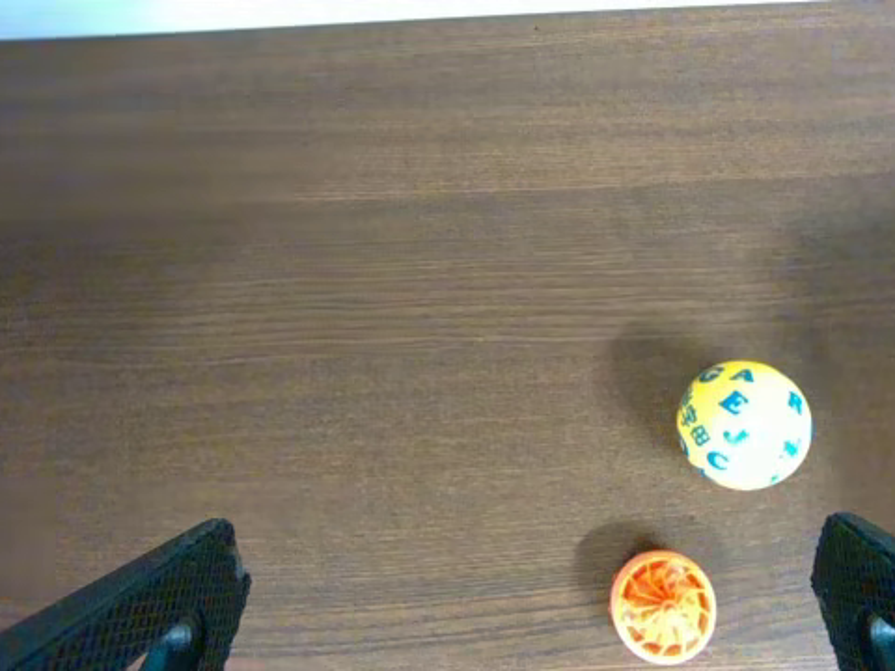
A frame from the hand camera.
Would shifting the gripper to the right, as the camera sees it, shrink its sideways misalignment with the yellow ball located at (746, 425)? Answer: yes
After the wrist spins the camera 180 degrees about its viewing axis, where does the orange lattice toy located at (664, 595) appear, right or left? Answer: left
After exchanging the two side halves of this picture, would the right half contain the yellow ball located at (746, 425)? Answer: no
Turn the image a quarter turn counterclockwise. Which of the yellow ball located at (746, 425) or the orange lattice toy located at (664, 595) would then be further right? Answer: the orange lattice toy
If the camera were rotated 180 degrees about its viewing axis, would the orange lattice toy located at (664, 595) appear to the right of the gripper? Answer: no
